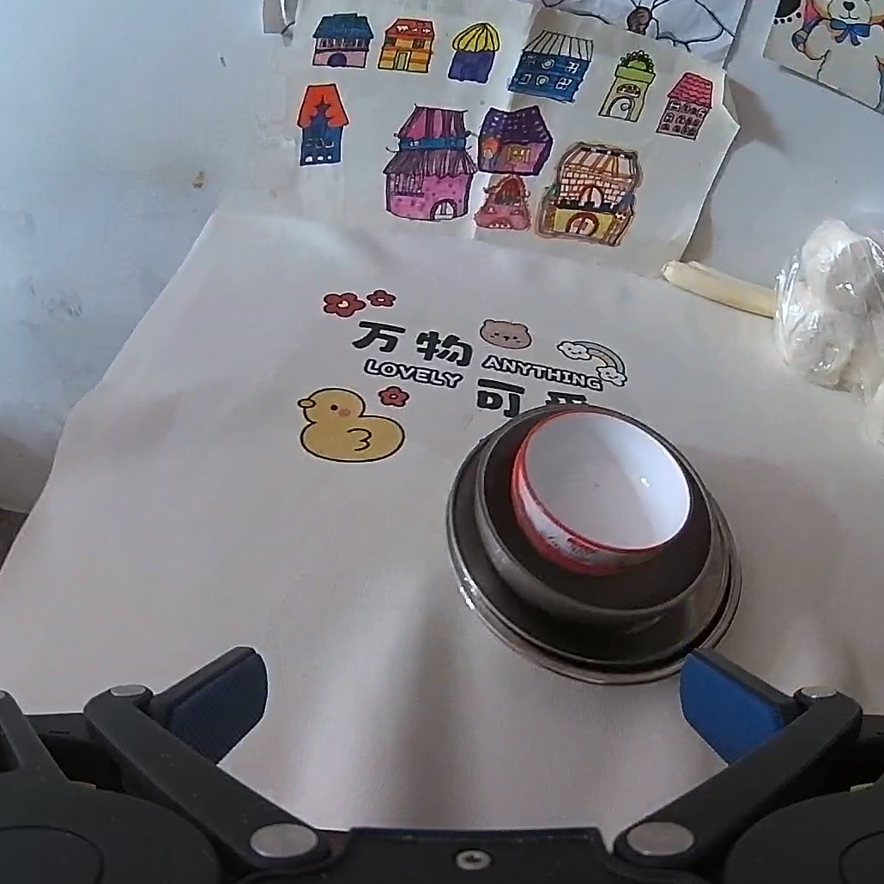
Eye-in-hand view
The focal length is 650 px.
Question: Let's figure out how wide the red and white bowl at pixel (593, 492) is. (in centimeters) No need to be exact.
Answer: 8 cm

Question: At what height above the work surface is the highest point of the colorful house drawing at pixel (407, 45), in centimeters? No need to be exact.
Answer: 19 cm

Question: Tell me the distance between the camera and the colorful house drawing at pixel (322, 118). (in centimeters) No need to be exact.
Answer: 46 cm

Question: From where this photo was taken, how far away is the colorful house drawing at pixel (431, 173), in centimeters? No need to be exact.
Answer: 51 cm

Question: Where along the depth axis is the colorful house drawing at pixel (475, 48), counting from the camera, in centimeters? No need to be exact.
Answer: 41 cm

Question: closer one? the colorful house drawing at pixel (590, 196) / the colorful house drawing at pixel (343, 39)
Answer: the colorful house drawing at pixel (343, 39)

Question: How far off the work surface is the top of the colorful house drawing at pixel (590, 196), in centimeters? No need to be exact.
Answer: 11 cm

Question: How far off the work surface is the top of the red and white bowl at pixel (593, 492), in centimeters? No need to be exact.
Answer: 7 cm

